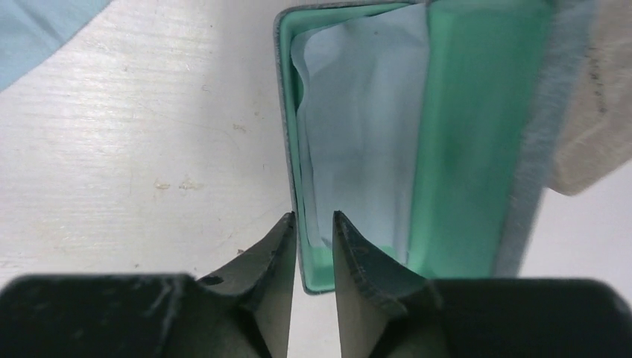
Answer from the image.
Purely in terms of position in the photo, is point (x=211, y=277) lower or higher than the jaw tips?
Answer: Point (x=211, y=277) is lower in the photo.
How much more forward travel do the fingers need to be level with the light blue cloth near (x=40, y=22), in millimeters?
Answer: 52 millimeters.
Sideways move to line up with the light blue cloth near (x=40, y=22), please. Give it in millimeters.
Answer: It comes to 111 millimeters to the left.
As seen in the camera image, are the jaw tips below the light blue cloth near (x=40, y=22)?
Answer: Yes.
